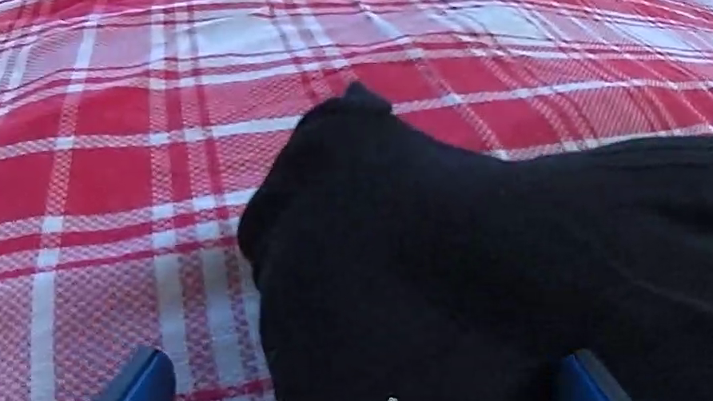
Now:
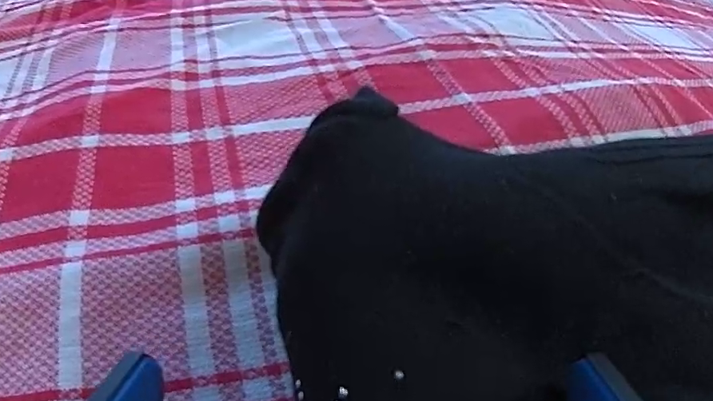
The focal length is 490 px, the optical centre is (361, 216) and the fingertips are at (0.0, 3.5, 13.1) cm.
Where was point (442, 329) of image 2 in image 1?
[433, 351]
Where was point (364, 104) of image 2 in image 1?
[354, 102]
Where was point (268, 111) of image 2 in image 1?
[250, 111]
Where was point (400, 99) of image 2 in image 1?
[390, 98]
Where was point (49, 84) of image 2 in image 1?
[26, 82]
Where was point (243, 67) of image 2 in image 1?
[225, 65]
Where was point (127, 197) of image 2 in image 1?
[102, 202]
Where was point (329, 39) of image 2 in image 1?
[314, 37]
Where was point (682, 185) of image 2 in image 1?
[681, 195]
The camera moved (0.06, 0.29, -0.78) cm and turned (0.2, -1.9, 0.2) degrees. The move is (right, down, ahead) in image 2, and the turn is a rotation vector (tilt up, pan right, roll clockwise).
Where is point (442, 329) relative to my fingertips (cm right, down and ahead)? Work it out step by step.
Same point in image 1: (433, 351)
Lens distortion: small
Corrected for the turn = (433, 351) rotated by (-0.2, 1.9, -0.2) degrees = (450, 353)
Shift in y = 353 − 329 = 24 px
Pixels from centre = 353 − 216 = 137 px
Depth = (focal length × move down − pixels from centre × move ahead) / shift = (490 × 0.29 − 137 × (-0.78)) / 24 = (142.1 − (-106.86)) / 24 = 248.96 / 24 = 10.4 cm
Right of the camera = (x − centre x) × depth / focal length = (442 − 361) × 10.4 / 490 = 1.7 cm
Down from the camera = (y − centre y) × depth / focal length = (329 − 216) × 10.4 / 490 = 2.4 cm
Offset = (right, down, depth) − fingertips = (1.7, 2.4, 10.4) − (0.0, 3.5, 13.1) = (1.7, -1.1, -2.7) cm
Between the fingers? maybe
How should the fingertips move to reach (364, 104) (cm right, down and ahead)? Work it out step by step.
Same point in image 1: (354, 102)
Lens distortion: small
Corrected for the turn = (354, 102) rotated by (-0.2, 1.9, -0.2) degrees = (370, 104)
Shift in x = 370 − 364 = 6 px, too small to triangulate
Depth by eye ≈ 13.6 cm
Right of the camera = (x − centre x) × depth / focal length = (364 − 361) × 13.6 / 490 = 0.1 cm
Down from the camera = (y − centre y) × depth / focal length = (104 − 216) × 13.6 / 490 = -3.1 cm
Offset = (right, down, depth) − fingertips = (0.1, -3.1, 13.6) − (0.0, 3.5, 13.1) = (0.1, -6.6, 0.5) cm
Between the fingers? no
